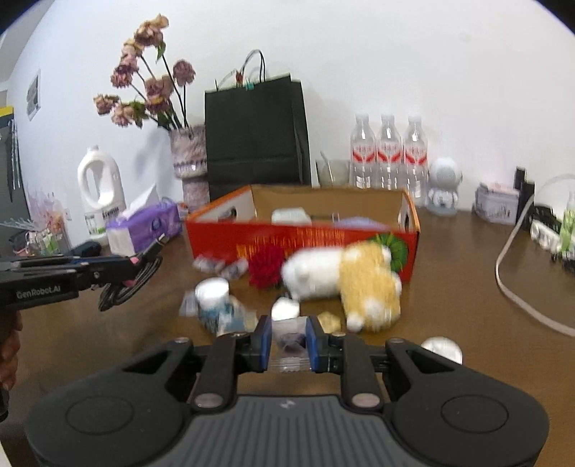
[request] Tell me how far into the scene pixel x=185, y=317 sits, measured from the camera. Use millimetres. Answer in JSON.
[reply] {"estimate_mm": 285}
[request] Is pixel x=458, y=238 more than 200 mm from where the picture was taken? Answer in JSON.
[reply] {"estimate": true}
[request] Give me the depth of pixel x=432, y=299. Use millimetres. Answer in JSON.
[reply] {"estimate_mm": 276}
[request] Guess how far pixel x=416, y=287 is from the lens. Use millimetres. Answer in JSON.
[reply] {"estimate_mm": 302}
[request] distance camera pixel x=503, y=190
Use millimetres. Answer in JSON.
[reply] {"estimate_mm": 462}
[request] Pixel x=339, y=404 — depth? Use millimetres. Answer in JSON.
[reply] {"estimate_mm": 55}
